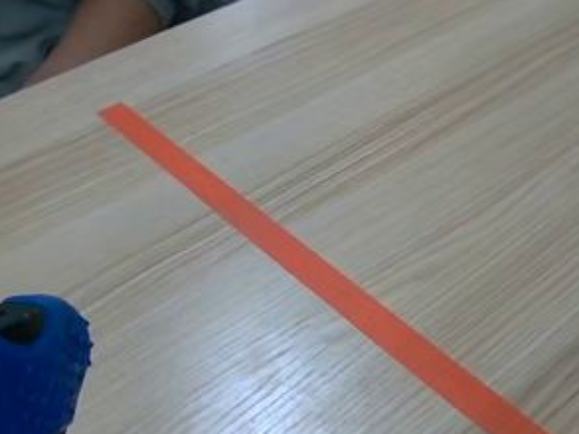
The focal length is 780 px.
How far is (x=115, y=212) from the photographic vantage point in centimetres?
45.7

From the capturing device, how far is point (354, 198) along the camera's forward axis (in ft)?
1.50

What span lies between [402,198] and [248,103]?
14.0 cm

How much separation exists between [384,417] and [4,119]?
340 mm

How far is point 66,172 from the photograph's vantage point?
489 millimetres

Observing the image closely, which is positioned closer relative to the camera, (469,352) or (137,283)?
(469,352)

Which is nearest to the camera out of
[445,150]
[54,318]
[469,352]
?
[54,318]

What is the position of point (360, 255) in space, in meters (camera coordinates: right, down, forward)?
(0.039, 0.021, 0.421)

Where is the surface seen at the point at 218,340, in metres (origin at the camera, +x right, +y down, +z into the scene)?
(-0.035, 0.061, 0.380)

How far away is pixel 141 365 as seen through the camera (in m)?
0.37

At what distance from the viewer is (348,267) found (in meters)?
0.41

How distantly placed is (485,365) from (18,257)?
25.6 centimetres

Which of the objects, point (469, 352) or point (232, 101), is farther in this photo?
point (232, 101)

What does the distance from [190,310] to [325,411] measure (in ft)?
0.30

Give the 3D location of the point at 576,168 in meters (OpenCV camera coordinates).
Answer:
(0.173, -0.029, 0.468)

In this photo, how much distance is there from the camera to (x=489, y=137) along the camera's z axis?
1.630 ft

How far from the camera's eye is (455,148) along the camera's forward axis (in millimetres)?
489

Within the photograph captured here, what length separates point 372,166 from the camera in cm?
47.9

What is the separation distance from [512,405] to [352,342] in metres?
0.08

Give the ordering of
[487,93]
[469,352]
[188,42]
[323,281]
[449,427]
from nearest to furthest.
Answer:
1. [449,427]
2. [469,352]
3. [323,281]
4. [487,93]
5. [188,42]

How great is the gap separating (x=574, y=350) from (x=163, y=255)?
0.22 meters

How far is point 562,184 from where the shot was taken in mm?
459

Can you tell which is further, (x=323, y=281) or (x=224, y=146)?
(x=224, y=146)
